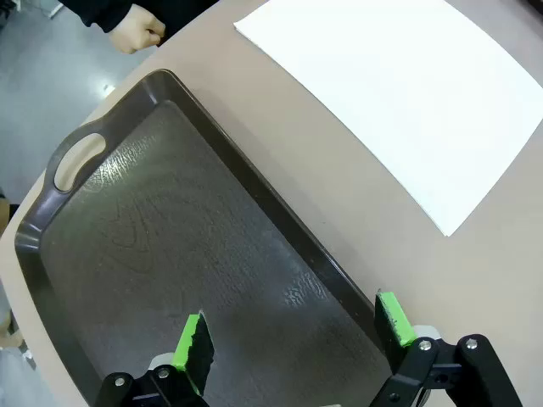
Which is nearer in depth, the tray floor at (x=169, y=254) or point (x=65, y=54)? the tray floor at (x=169, y=254)
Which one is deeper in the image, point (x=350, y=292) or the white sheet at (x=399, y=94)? the white sheet at (x=399, y=94)
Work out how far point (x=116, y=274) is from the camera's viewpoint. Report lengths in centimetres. around 26.8 centimetres
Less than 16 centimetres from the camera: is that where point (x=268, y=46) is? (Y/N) N
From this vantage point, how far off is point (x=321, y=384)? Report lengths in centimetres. around 22.0 centimetres
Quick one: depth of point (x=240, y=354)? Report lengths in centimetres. around 23.7 centimetres
